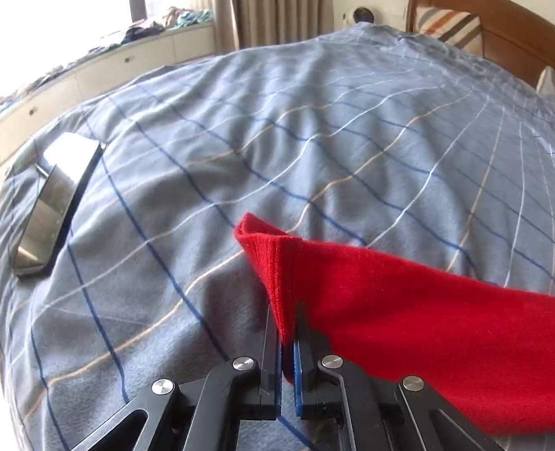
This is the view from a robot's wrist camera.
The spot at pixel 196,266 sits 5.3 in from the camera.
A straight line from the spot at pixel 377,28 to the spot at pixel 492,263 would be 38.3 in long.
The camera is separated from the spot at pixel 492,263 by 5.1 in.
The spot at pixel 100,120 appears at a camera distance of 11.0 in.
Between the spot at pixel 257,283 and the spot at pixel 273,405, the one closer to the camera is the spot at pixel 273,405.
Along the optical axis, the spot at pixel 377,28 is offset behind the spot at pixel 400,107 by 17.6 in.
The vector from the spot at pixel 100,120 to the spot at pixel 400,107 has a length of 15.2 in.
